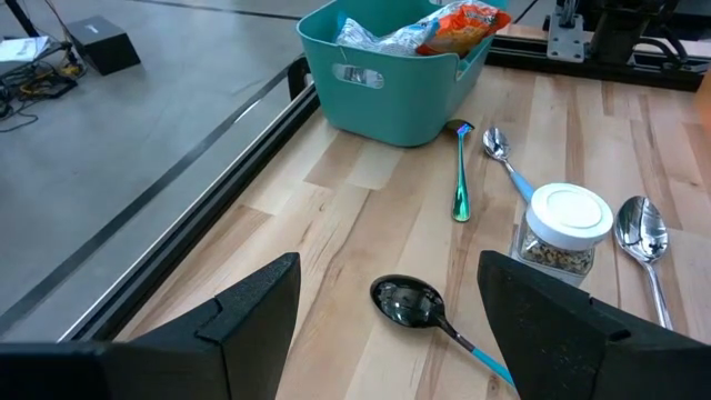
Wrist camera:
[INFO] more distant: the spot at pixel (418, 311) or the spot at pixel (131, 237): The spot at pixel (131, 237).
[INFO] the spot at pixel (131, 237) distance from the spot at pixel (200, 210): 1.41 metres.
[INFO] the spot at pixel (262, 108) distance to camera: 2.11 metres.
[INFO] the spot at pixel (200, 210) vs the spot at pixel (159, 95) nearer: The spot at pixel (200, 210).
